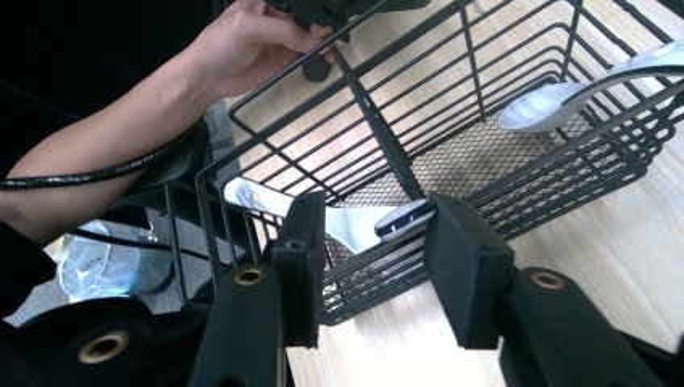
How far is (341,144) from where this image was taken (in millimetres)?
308

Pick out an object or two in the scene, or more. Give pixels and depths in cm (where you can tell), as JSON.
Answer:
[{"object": "spoon", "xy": [355, 223], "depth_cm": 21.1}, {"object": "wire basket", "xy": [450, 113]}]

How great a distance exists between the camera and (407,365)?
231 millimetres

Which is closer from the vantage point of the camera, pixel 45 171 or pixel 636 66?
pixel 636 66

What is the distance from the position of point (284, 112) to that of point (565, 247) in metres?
0.266

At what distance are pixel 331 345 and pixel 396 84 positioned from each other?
0.219 m

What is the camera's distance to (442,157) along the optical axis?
0.264 metres

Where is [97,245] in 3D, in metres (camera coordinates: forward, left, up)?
(1.096, 0.768, -0.166)

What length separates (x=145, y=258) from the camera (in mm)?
1122

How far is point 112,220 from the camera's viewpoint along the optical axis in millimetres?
1040

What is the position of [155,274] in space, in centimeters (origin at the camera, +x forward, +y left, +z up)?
(115.4, 61.5, -27.0)

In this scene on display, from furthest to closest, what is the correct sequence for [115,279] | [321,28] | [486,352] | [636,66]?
[115,279] → [321,28] → [486,352] → [636,66]

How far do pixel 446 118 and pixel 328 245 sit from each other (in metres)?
0.135

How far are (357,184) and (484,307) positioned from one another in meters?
0.206

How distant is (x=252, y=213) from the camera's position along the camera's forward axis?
0.217 m

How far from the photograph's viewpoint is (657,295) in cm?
18.8

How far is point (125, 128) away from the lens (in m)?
0.312

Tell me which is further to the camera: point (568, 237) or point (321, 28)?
point (321, 28)
